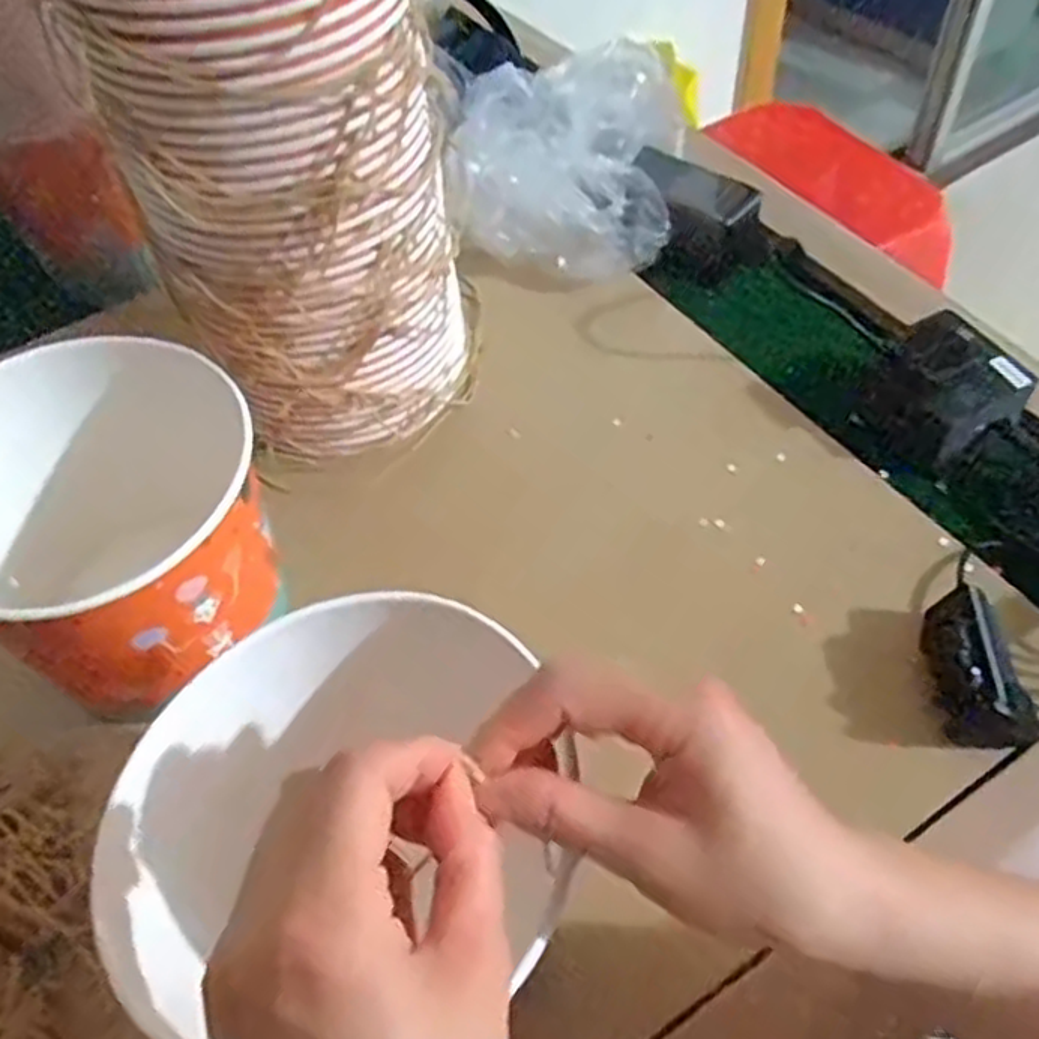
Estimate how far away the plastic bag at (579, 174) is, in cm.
68.6
